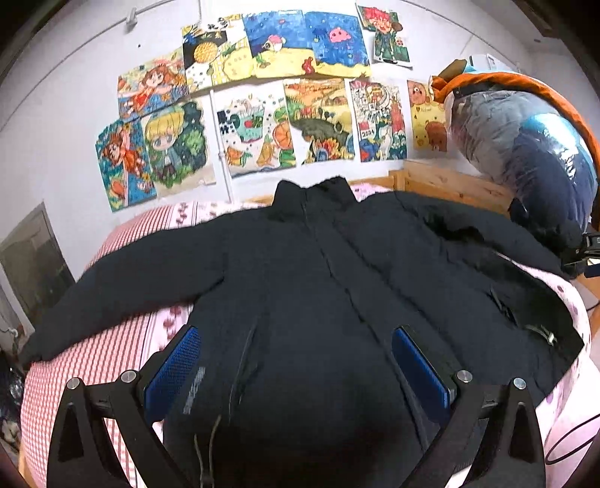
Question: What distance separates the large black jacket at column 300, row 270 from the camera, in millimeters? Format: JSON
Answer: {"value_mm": 396}

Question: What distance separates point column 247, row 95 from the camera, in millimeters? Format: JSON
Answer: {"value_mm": 692}

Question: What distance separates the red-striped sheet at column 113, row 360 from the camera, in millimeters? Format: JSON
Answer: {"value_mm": 204}

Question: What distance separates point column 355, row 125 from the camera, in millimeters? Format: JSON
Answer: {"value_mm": 826}

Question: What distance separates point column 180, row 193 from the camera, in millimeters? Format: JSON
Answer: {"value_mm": 808}

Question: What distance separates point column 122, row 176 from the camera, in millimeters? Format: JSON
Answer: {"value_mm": 706}

